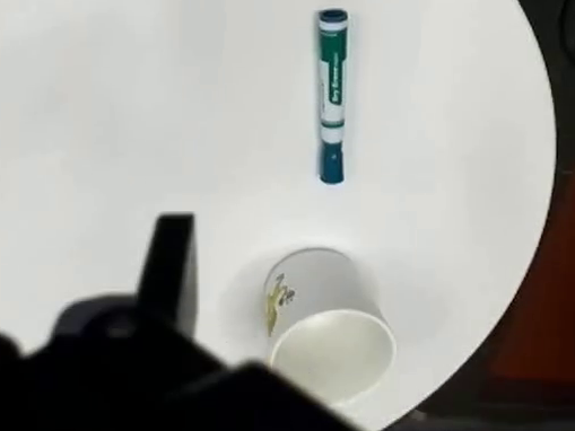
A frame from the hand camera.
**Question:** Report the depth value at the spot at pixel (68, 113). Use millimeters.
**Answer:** The spot at pixel (68, 113) sits about 561 millimeters away.

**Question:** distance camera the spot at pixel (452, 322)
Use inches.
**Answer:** I'd say 29.0 inches.

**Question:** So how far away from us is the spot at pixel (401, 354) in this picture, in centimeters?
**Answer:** Roughly 74.5 centimeters from the viewpoint.

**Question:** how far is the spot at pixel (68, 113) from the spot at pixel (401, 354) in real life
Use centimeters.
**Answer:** 36.6 centimeters

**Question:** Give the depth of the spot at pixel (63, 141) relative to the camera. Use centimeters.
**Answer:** About 57.3 centimeters.

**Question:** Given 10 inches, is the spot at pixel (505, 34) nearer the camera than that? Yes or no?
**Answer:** No

